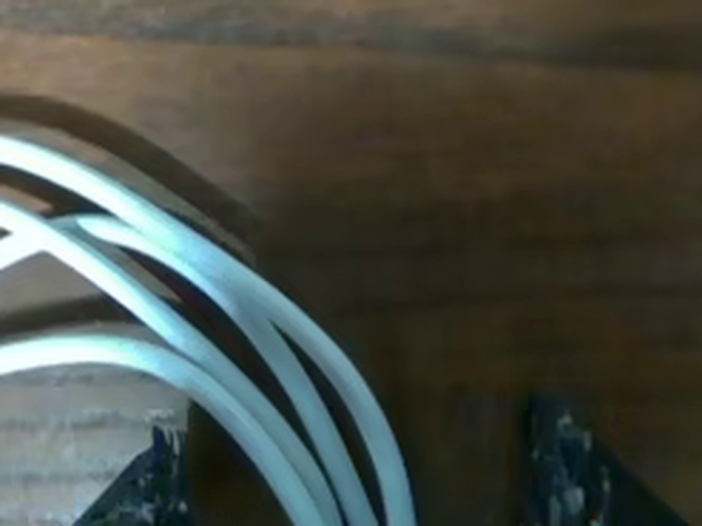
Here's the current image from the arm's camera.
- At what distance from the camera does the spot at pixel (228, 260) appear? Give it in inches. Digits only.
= 3.9
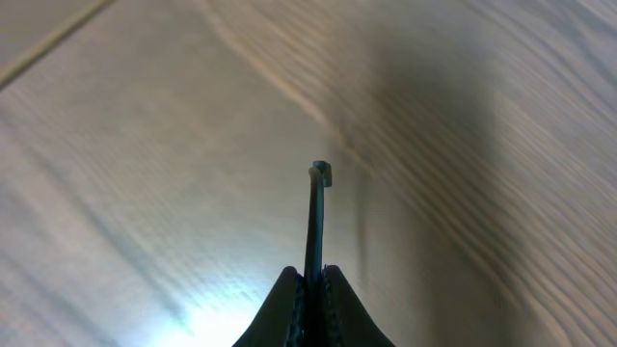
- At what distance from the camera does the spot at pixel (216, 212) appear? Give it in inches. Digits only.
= 10.3
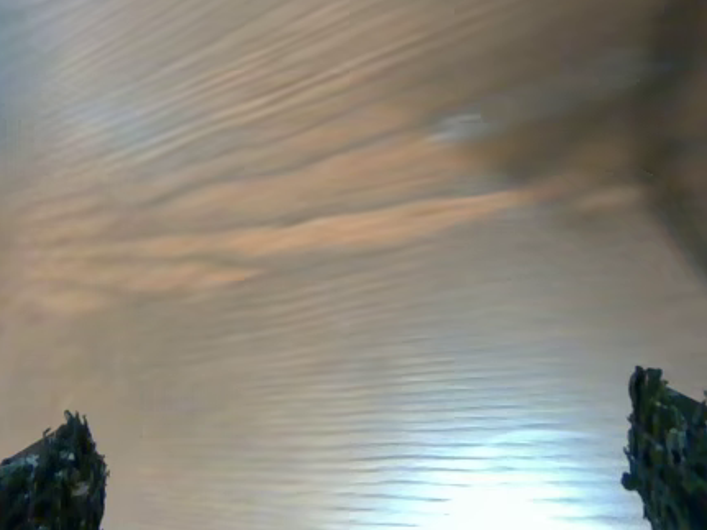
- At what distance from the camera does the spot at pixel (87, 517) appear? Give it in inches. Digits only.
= 3.6
